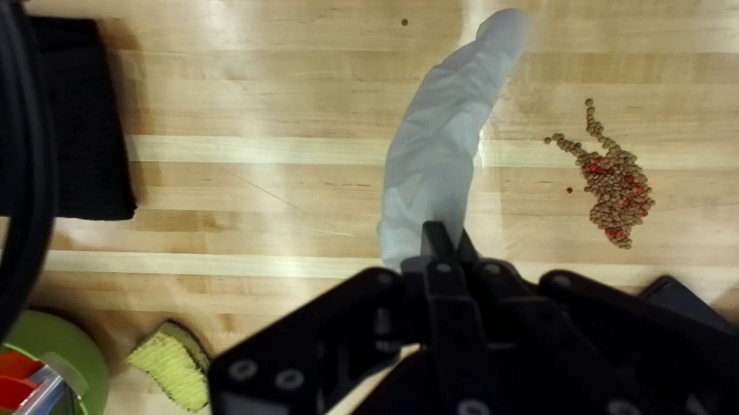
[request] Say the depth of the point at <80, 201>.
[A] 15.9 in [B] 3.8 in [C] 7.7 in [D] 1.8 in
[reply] [A] 15.9 in
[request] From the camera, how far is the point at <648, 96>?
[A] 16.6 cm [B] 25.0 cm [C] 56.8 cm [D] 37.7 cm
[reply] [D] 37.7 cm
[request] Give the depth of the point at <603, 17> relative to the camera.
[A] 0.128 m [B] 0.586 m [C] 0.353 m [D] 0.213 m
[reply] [C] 0.353 m
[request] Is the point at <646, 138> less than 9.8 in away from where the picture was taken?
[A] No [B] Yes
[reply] [A] No
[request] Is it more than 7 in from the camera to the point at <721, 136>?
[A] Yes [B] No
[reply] [A] Yes
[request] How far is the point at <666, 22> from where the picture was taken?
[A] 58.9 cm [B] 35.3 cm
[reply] [B] 35.3 cm
